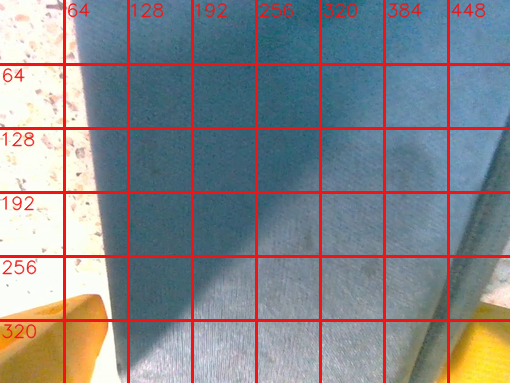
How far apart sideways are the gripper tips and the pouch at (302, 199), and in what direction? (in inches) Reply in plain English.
Relative to the jaws, the side-to-side position of the pouch at (302, 199) is 0.4in right.

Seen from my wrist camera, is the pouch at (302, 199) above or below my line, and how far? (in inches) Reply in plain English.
In the tool frame, the pouch at (302, 199)'s up/down displacement from the approach line is 1.5in up.

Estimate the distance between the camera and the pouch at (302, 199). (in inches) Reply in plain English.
Seen from the camera, the pouch at (302, 199) lies at a depth of 2.9in.

